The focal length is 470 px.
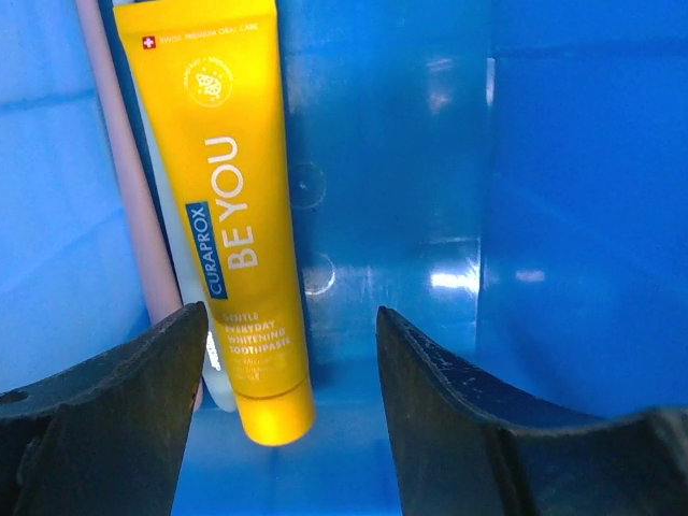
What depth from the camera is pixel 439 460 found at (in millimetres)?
80

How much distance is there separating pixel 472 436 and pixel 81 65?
14.2cm

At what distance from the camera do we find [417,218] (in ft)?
0.548

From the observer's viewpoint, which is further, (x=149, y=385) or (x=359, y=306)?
(x=359, y=306)

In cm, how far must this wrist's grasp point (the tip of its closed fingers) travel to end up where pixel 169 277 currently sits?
4.9

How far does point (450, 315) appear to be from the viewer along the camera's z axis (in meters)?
0.183

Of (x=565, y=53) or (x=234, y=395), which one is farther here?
(x=234, y=395)

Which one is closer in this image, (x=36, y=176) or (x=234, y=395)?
(x=36, y=176)

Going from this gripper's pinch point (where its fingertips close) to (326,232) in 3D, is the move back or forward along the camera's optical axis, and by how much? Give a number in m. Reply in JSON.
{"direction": "forward", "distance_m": 0.018}

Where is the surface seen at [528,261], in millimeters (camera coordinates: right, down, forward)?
(53, 1, 138)

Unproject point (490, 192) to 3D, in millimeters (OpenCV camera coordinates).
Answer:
(50, -22, 162)

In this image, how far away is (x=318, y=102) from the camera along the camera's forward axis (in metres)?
0.150

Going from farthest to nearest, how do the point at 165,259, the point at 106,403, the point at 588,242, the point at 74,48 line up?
the point at 165,259 > the point at 74,48 > the point at 588,242 > the point at 106,403

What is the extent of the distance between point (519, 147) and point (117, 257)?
0.129m

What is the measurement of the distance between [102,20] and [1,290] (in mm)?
88

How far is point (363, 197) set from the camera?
163mm

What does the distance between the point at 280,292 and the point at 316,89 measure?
66 mm

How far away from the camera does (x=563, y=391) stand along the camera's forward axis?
124 mm

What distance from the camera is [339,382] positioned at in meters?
0.192

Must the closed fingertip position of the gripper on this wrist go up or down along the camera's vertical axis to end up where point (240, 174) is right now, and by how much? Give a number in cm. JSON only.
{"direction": "up", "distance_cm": 4.3}

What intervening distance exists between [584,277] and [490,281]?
0.057 m

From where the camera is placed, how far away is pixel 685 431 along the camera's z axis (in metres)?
0.034

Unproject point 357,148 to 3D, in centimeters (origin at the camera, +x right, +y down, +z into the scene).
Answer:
(0.4, -3.7, 15.6)

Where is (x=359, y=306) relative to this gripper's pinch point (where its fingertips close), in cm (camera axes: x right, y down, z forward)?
(2.3, 0.0, 3.1)

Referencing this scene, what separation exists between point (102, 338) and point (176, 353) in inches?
1.46

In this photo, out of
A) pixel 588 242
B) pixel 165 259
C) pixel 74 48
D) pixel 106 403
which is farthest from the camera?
pixel 165 259

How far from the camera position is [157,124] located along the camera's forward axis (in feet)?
0.442
